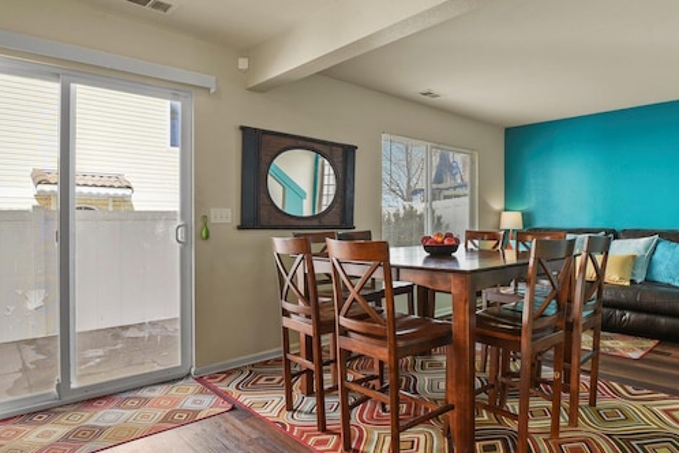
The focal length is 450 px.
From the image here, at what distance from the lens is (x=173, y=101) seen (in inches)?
125

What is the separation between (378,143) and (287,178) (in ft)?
3.77

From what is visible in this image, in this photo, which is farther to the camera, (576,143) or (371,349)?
(576,143)

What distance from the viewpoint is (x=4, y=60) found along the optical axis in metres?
2.59

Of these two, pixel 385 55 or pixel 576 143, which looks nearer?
pixel 385 55

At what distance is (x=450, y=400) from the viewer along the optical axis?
1953 mm

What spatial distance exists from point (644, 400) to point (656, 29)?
237cm

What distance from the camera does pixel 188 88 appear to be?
10.4 ft

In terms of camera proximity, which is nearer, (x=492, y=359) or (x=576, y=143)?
(x=492, y=359)

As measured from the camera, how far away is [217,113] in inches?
130

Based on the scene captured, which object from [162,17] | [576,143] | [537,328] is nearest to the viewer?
[537,328]

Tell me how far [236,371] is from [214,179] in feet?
4.52

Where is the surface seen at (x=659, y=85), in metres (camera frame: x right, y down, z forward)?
(3.04, -1.34, 4.00)

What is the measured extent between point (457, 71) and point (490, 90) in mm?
724

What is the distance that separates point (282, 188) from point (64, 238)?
1.50 metres

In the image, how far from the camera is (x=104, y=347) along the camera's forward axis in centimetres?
297

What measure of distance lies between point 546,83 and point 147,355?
157 inches

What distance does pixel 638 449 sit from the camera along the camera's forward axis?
2.01m

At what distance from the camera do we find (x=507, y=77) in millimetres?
3869

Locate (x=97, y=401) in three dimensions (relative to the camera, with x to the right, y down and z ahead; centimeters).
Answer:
(-143, 104, 283)

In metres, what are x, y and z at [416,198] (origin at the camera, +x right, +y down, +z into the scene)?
(0.86, -0.31, 4.90)

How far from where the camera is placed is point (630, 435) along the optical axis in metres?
2.14

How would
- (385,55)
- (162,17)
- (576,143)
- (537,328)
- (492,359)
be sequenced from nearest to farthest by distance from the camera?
(537,328) → (492,359) → (162,17) → (385,55) → (576,143)
